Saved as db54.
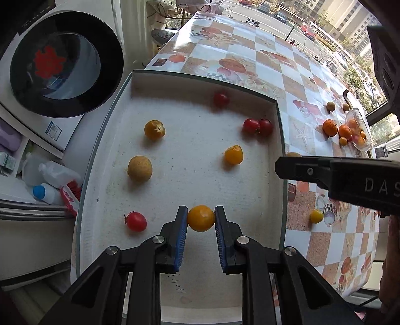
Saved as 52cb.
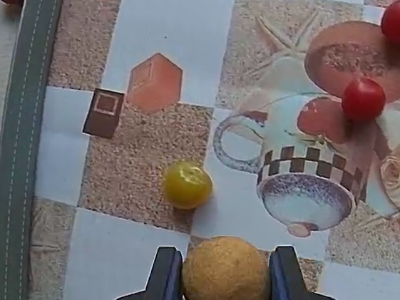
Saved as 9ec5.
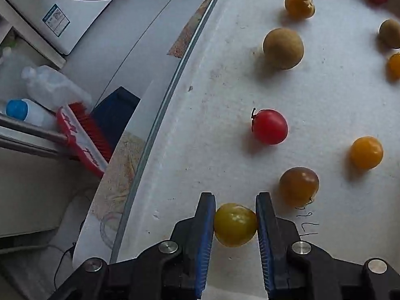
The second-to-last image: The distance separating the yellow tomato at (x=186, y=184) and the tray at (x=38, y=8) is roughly thirteen centimetres.
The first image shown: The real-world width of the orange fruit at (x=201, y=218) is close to two centimetres.
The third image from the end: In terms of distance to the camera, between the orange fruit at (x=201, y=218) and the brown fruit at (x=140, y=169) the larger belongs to the brown fruit.
